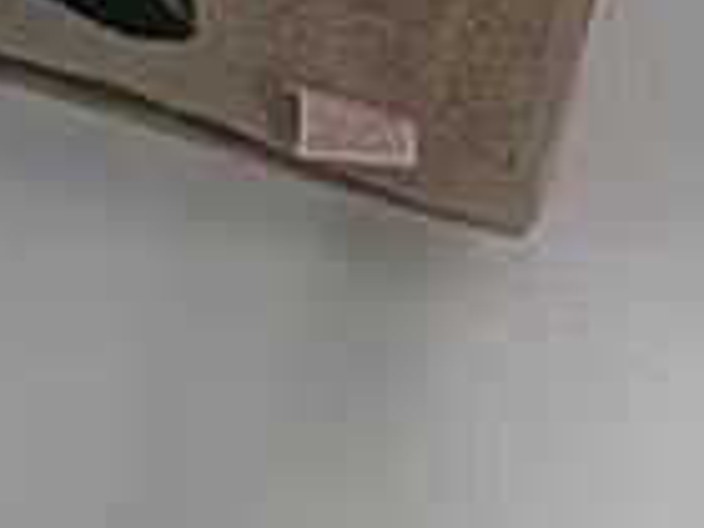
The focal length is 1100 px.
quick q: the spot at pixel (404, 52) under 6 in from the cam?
nope
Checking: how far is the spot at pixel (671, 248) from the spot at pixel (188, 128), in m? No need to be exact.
Roughly 0.14 m.
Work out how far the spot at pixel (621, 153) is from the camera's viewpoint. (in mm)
307 mm, roughly.
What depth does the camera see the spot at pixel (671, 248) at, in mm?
Depth: 314 mm.
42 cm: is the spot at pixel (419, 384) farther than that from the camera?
nope
